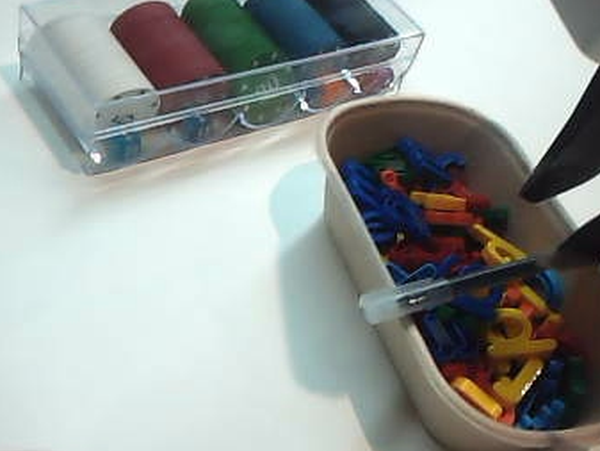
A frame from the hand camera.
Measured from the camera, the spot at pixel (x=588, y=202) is 47 centimetres away.
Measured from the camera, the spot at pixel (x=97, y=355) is 32 centimetres away.
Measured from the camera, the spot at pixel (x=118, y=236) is 36 centimetres away.
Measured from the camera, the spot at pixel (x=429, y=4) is 57 centimetres away.
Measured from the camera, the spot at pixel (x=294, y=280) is 37 centimetres away.
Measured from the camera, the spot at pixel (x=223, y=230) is 38 centimetres away.
